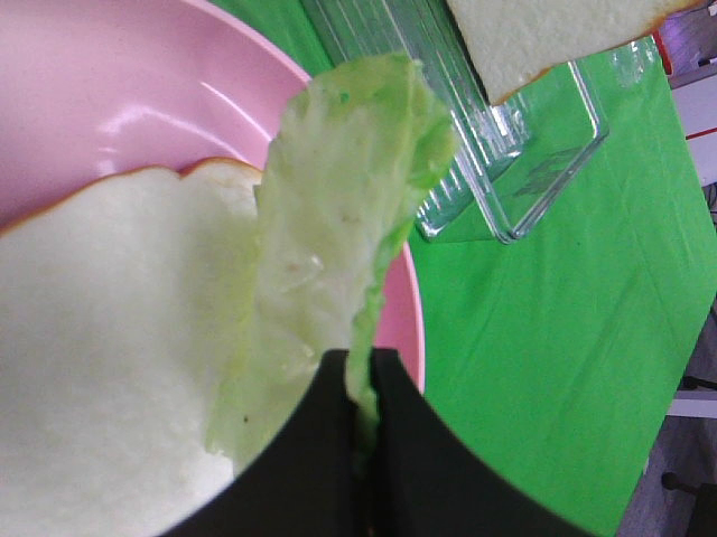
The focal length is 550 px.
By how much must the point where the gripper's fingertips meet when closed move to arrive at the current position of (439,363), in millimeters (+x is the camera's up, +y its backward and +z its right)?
(-25, -141, 40)

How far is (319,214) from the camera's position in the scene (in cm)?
12.5

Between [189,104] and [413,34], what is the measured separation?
0.494 feet

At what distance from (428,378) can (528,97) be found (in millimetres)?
188

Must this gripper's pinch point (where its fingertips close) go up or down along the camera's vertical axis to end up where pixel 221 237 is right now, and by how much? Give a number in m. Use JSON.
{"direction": "up", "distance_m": 0.034}

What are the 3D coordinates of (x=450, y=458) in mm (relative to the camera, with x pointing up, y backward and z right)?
(-30, -77, 13)

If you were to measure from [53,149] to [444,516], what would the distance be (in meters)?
0.148

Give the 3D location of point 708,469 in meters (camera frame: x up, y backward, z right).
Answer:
(-0.894, -2.205, 1.396)

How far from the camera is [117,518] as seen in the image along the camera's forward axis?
5.33 inches

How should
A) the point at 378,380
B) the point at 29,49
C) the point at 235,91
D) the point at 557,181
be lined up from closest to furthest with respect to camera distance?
the point at 378,380 → the point at 29,49 → the point at 235,91 → the point at 557,181

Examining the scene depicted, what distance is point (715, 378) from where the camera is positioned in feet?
8.059

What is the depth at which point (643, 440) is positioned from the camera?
394 mm

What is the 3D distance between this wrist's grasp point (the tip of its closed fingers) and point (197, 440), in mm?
57

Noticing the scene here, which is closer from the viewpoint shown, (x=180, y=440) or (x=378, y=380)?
(x=378, y=380)

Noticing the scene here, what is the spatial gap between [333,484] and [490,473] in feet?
0.068

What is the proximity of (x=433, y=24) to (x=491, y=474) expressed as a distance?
27.7 cm

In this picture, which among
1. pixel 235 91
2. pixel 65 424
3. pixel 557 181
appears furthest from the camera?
pixel 557 181

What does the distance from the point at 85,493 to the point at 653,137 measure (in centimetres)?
52.1

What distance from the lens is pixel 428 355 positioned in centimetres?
25.7

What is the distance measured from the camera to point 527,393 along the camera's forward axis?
12.06 inches

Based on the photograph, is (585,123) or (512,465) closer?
(512,465)

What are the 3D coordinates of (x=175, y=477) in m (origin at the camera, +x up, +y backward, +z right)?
(-0.061, -0.146, -0.047)

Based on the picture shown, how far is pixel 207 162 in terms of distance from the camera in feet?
0.568

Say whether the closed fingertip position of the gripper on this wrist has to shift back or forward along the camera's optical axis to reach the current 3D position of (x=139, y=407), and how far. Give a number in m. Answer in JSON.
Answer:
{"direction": "forward", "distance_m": 0.020}

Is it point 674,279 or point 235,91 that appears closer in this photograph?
point 235,91

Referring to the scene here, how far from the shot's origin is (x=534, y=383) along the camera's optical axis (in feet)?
1.026

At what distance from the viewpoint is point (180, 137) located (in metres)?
0.183
